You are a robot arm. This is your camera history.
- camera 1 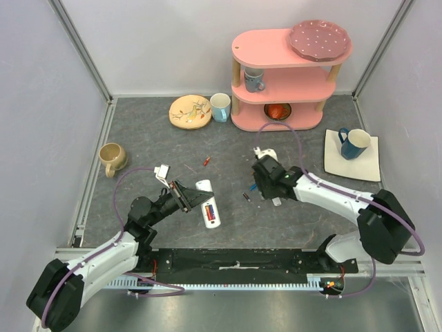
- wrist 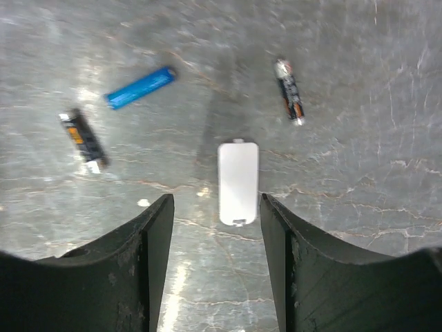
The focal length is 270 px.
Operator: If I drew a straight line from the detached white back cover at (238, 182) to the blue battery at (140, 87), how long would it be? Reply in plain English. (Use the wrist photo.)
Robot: Best guess: 92 mm.
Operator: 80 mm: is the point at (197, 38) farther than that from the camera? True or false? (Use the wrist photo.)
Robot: True
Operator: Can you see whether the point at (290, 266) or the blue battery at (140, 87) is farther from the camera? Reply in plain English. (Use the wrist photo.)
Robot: The blue battery at (140, 87) is more distant.
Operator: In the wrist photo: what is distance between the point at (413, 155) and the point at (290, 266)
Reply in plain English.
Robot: ~175 mm
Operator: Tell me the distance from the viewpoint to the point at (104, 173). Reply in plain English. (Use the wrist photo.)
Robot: Maybe 185 mm.
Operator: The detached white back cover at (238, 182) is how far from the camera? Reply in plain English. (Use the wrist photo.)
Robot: 197 mm.
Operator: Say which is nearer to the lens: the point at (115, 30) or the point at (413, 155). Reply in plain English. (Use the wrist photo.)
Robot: Pretty sure it's the point at (115, 30).
